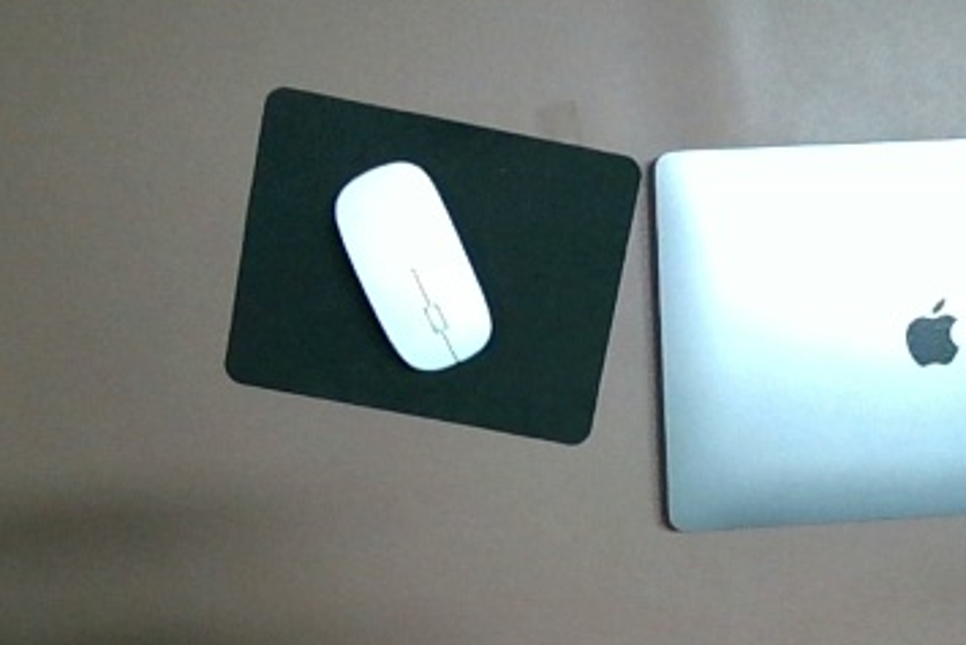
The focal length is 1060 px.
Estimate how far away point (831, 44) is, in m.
0.57
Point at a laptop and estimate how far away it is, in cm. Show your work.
Location: (907, 327)
Endpoints: (920, 143), (936, 513)
Apparent size = sqrt((936 - 920)**2 + (513 - 143)**2) = 370 px
Real size ~ 20.8 cm
Distance = focal length * real size / apparent size = 1060 * 20.8 / 370 = 59.6 cm
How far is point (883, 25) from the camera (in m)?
0.57
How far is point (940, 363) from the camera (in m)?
0.60
